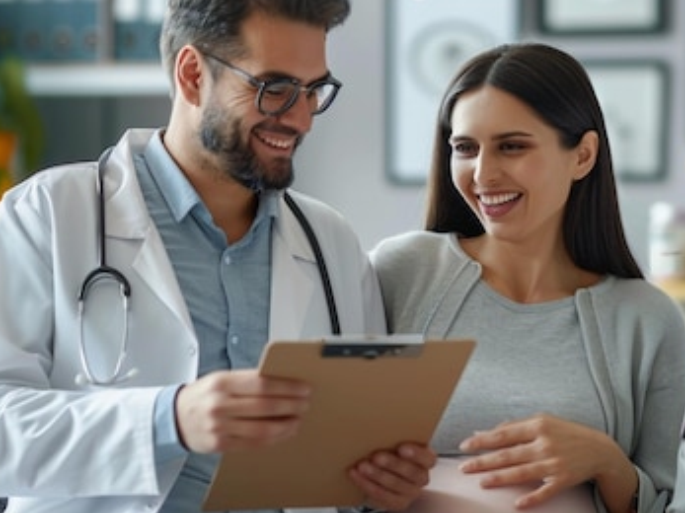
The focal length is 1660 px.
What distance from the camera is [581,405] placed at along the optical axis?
229cm

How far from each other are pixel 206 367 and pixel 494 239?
499 mm

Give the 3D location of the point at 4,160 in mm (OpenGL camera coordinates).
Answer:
(-960, 272, -4753)

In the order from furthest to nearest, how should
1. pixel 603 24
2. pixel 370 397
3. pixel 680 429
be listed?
pixel 603 24 > pixel 680 429 > pixel 370 397

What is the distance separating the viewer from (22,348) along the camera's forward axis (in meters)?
2.13

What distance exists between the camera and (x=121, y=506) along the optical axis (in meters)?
2.07

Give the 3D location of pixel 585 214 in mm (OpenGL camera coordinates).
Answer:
(357, 62, -2444)

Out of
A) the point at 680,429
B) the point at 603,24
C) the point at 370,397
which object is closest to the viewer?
the point at 370,397

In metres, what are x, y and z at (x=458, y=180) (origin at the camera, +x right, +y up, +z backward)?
(0.17, 0.11, -2.38)

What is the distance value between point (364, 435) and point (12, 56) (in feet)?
10.5

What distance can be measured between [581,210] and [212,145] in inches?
22.1

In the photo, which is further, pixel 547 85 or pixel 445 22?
pixel 445 22

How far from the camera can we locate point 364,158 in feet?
16.6

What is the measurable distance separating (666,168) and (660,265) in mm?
431

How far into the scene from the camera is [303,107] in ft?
7.43

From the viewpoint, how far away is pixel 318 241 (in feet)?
7.69

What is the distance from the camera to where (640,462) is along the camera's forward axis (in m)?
2.35

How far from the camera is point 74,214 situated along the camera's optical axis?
219 cm

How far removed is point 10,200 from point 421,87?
9.47 feet

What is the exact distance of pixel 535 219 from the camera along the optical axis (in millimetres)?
2351

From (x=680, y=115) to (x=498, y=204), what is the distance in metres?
2.60

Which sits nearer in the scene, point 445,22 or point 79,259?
point 79,259

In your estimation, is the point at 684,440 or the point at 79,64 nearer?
the point at 684,440
